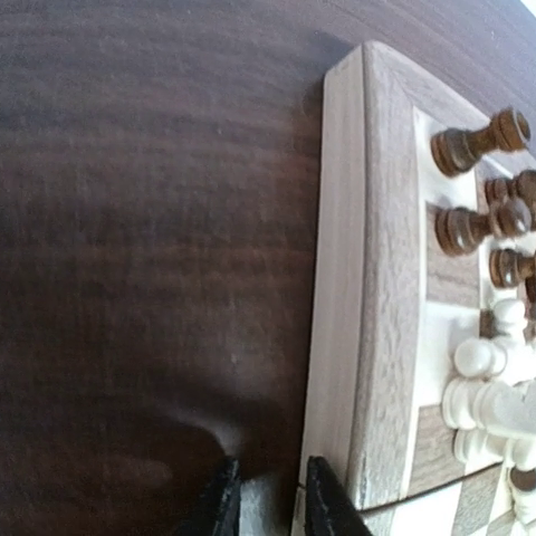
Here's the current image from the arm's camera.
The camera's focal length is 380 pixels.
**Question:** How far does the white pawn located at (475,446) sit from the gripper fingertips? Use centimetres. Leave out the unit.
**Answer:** 6.3

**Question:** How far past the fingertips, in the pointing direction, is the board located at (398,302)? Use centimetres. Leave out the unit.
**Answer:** 2.0

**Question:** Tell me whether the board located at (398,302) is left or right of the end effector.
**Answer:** right

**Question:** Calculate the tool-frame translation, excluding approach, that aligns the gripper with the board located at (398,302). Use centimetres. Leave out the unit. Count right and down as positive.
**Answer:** [3.2, -4.3]

